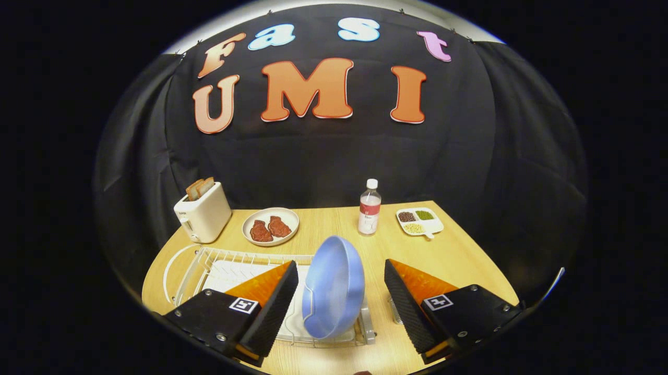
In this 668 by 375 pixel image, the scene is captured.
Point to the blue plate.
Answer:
(334, 286)

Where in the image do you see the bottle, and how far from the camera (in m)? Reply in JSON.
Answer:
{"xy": [369, 207], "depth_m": 0.433}

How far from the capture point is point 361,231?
484 mm

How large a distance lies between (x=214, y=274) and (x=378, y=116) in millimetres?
778

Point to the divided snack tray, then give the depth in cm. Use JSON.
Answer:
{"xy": [420, 220], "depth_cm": 51.4}

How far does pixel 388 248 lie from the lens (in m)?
0.438

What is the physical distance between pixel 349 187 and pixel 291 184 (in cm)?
23.7

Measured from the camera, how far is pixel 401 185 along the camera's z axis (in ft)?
2.324

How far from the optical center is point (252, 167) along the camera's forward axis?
63.7 cm

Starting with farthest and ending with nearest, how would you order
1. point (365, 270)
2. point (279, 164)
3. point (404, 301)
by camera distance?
point (279, 164), point (365, 270), point (404, 301)

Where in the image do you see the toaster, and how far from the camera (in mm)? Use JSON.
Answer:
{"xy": [203, 216], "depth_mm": 379}

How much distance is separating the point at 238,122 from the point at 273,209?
42.7cm

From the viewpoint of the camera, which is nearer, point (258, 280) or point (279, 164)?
point (258, 280)

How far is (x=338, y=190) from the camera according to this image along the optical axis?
70.5 cm

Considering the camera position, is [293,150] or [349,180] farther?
[349,180]

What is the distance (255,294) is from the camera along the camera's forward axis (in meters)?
0.081

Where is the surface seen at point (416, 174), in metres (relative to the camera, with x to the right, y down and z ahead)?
(0.334, -0.101, 0.684)

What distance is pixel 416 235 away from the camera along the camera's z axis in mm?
472

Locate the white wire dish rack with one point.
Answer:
(219, 265)

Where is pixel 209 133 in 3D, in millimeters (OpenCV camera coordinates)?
(-566, -305, 536)

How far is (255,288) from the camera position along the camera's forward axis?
0.288 ft

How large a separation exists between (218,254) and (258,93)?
0.642 m
